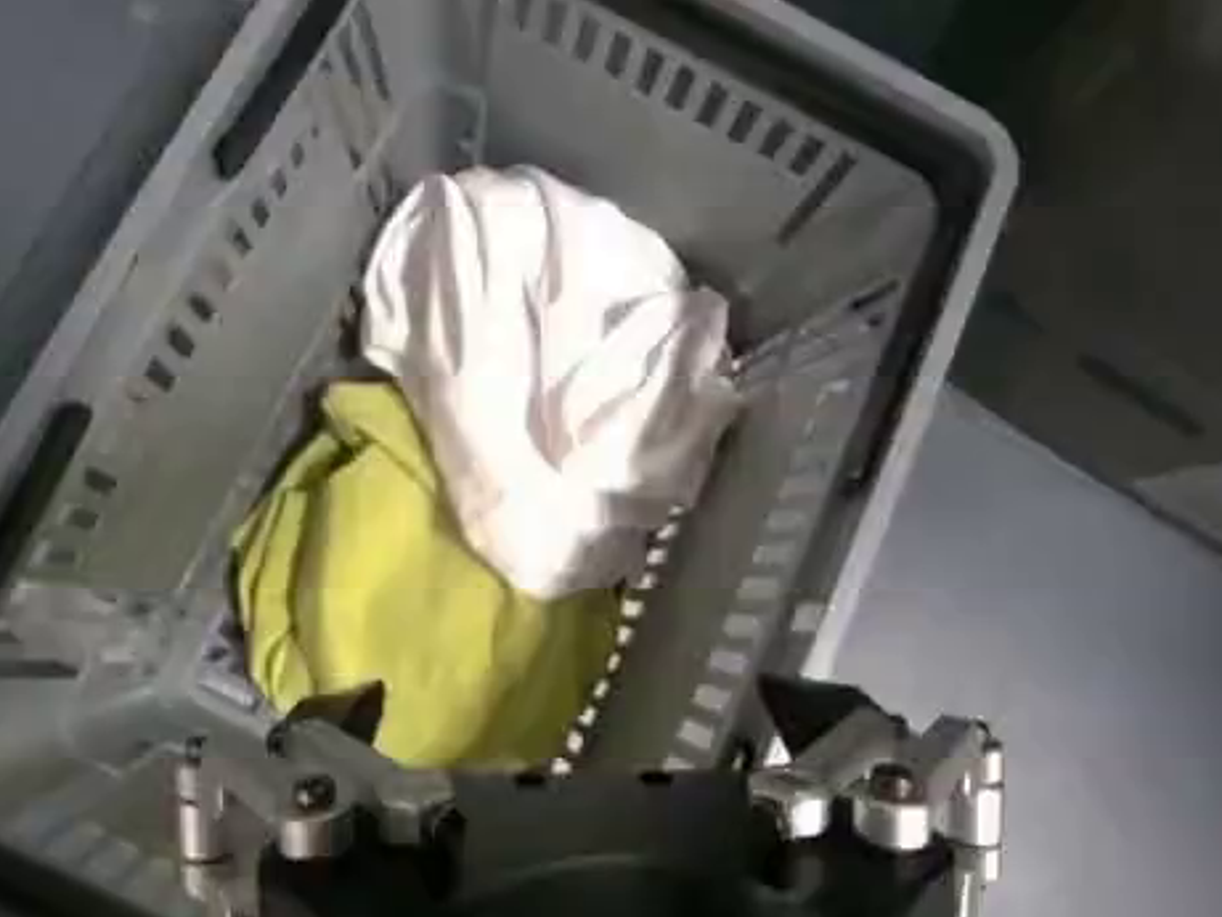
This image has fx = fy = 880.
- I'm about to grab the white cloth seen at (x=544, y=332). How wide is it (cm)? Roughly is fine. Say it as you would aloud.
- Twenty-three centimetres
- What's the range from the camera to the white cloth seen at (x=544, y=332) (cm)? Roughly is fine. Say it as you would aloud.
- Forty-six centimetres
